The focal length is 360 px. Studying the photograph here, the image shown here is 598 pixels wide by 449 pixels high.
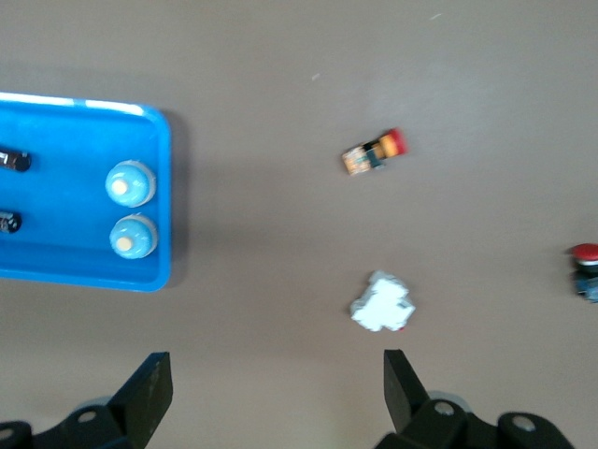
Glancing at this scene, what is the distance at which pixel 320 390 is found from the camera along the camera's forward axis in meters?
0.59

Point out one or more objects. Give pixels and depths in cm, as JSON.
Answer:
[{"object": "bells", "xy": [128, 182], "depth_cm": 48.3}]

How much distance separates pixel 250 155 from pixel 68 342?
17.34 inches

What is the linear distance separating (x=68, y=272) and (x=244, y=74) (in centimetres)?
39.0

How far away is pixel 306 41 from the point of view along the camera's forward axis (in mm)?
466

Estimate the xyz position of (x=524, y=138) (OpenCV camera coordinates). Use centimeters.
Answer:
(30.0, -11.7, 48.2)

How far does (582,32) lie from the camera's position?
44.8 cm

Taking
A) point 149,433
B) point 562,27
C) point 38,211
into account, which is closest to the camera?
point 149,433

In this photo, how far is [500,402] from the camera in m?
0.58

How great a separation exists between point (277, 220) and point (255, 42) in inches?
9.42

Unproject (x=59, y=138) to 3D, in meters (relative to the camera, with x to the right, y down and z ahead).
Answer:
(-0.345, -0.124, 0.510)

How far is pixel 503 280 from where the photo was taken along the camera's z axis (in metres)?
0.53

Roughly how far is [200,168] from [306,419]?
44.7 cm

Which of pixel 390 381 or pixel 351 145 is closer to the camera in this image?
pixel 390 381

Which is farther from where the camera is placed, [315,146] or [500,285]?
[500,285]

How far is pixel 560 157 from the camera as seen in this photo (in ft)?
1.59

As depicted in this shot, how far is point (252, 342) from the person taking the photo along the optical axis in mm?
578

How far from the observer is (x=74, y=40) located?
47.9 centimetres
